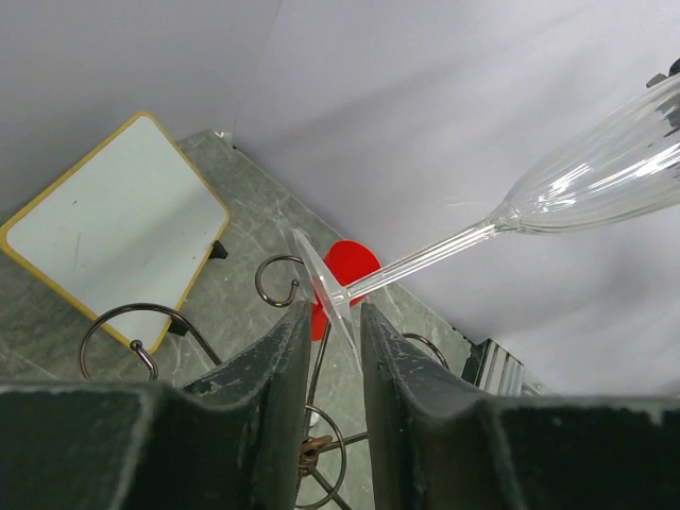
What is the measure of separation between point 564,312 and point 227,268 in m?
0.611

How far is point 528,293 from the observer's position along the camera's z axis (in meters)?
0.780

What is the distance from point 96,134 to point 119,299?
0.894 ft

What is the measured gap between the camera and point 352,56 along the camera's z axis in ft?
2.329

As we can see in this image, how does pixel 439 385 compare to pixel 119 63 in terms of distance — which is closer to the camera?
pixel 439 385

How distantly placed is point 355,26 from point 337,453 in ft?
2.178

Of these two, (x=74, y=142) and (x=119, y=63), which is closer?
(x=119, y=63)

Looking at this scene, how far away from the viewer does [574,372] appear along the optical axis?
81.9 cm

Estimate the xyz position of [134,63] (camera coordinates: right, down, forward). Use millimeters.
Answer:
(-282, -268, 568)

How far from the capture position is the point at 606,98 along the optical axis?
0.579m

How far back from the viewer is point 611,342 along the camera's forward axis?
0.754 meters

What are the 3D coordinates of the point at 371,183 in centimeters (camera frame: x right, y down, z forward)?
(6.3, -14.5, 81.3)

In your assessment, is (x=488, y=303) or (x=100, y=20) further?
(x=488, y=303)

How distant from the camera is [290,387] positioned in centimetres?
10.1

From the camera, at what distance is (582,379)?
0.819 meters

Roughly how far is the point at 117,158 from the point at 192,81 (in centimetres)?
23.5

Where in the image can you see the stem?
(425, 260)

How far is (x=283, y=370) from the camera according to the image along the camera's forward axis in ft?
0.291
